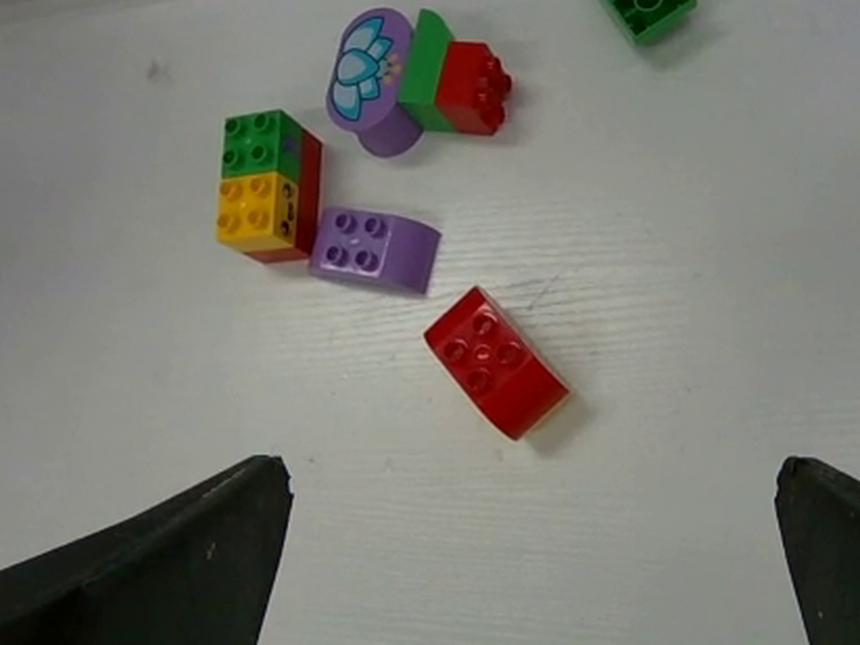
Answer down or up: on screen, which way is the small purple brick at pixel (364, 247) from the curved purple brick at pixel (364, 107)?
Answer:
Down
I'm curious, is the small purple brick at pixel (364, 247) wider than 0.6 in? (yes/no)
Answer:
Yes
